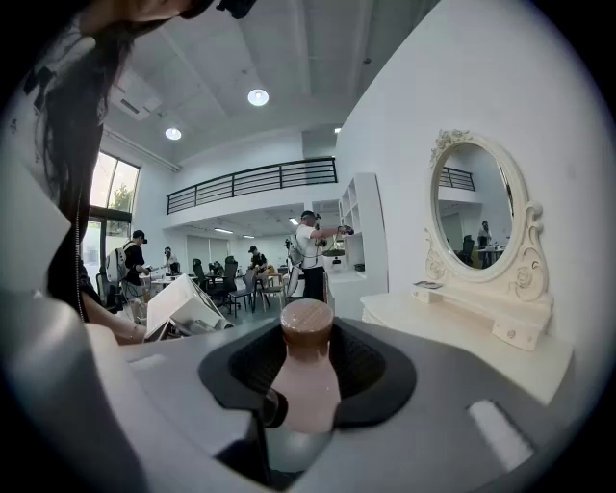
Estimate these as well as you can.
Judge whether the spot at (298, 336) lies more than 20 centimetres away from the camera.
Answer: Nope.
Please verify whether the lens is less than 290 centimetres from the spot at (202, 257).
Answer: Nope.
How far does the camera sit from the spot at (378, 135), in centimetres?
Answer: Approximately 114.0 centimetres.
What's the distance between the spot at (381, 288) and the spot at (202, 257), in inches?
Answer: Approximately 256.1 inches.
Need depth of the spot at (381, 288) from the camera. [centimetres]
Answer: Approximately 138.4 centimetres.
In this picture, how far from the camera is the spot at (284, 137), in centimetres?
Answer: Approximately 408.4 centimetres.
